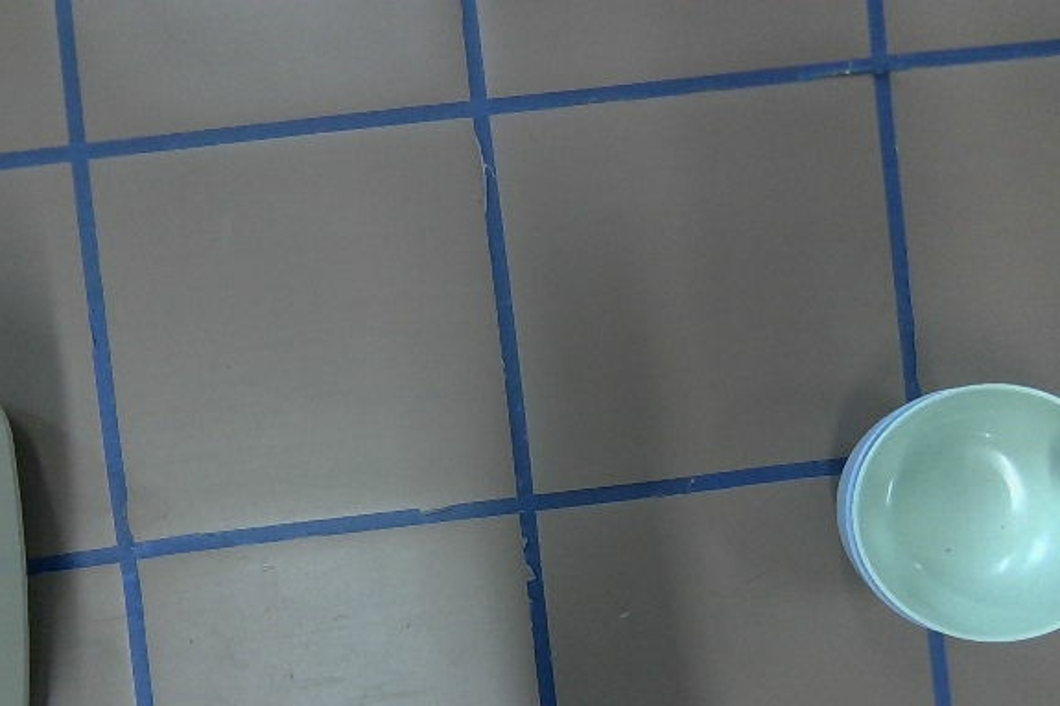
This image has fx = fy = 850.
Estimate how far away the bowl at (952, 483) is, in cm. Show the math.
Physical size ≈ 13.4 cm
Opposite edges: (948, 389), (948, 633)
Apparent size = 633 − 389 = 244 px
Depth = focal length × physical size / apparent size = 850 × 13.4 / 244 = 46.7 cm
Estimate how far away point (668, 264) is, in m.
0.518
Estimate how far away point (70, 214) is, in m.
0.512
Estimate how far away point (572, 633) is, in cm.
51.9
